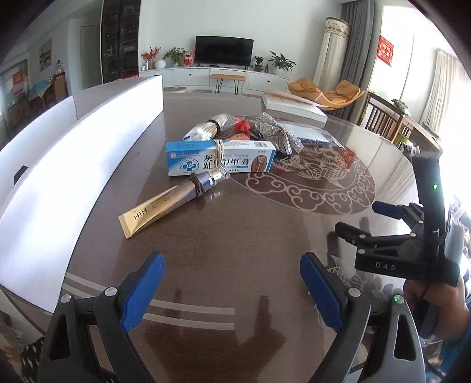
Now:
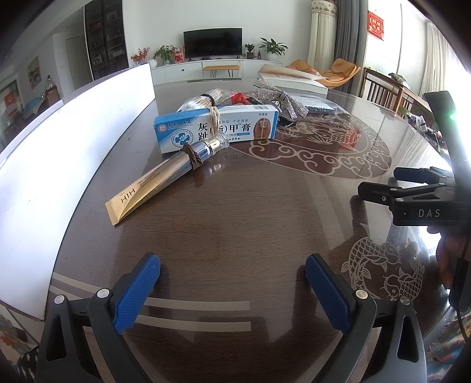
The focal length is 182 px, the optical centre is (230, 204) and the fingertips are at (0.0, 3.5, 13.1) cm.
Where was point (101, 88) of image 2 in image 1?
[117, 103]
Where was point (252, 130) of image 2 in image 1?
[251, 164]
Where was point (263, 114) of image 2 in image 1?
[261, 152]
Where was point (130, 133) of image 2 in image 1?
[139, 148]
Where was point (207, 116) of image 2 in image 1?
[213, 150]
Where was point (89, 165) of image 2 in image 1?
[101, 176]
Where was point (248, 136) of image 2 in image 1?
[246, 169]
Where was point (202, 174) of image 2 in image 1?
[203, 199]
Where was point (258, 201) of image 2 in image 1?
[248, 231]
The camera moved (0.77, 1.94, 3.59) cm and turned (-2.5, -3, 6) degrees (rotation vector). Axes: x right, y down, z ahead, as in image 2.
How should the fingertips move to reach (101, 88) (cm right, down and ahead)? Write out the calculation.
Same point in image 1: (117, 103)
Lens distortion: too large to triangulate
Depth ≈ 16.4 cm
Right of the camera ≈ -17.8 cm
Down from the camera ≈ -16.1 cm
Offset = (right, down, depth) - fingertips = (-17.8, -16.1, 16.4) - (0.0, 3.5, 13.1) = (-17.8, -19.6, 3.3) cm
Between the fingers? no
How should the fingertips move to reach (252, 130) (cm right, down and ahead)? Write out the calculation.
Same point in image 1: (251, 164)
Lens distortion: too large to triangulate
Depth ≈ 20.4 cm
Right of the camera ≈ 2.7 cm
Down from the camera ≈ -8.9 cm
Offset = (right, down, depth) - fingertips = (2.7, -8.9, 20.4) - (0.0, 3.5, 13.1) = (2.7, -12.4, 7.3) cm
Between the fingers? no
